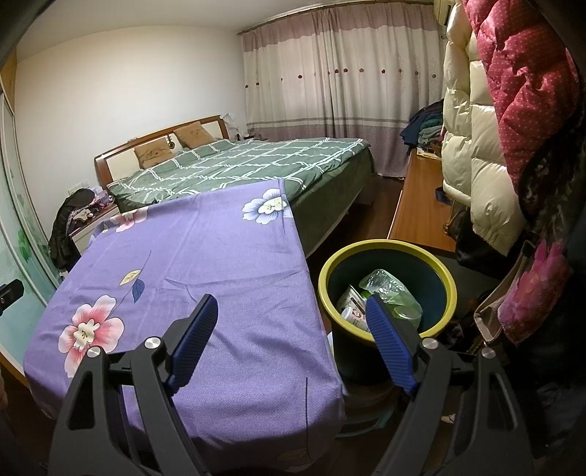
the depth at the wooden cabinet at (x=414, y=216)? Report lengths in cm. 73.6
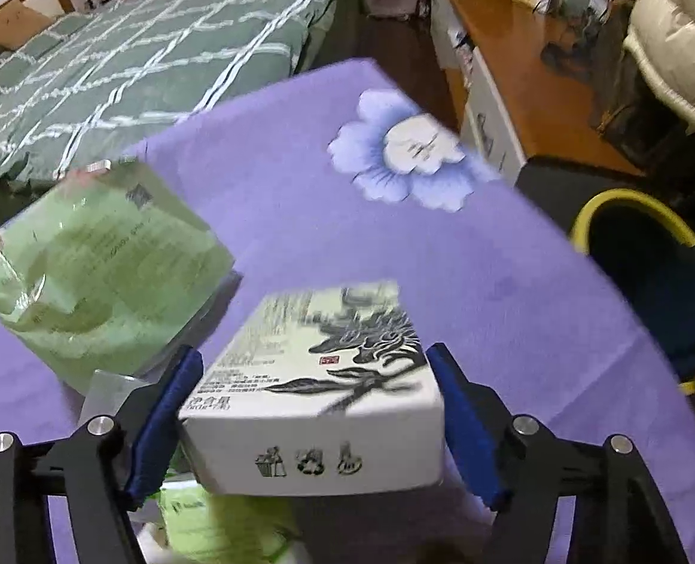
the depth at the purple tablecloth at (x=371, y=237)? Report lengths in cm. 24.4
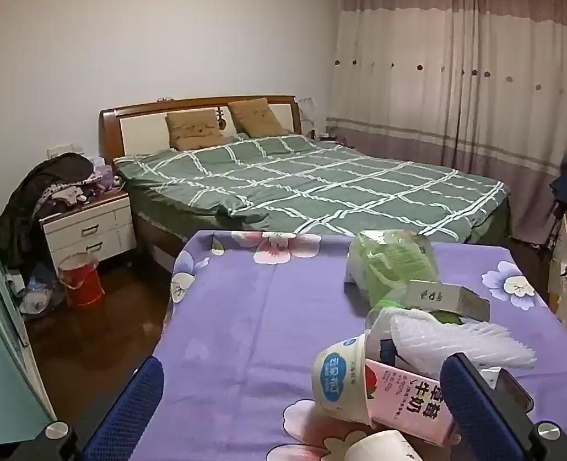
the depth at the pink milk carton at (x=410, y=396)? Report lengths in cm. 23.9
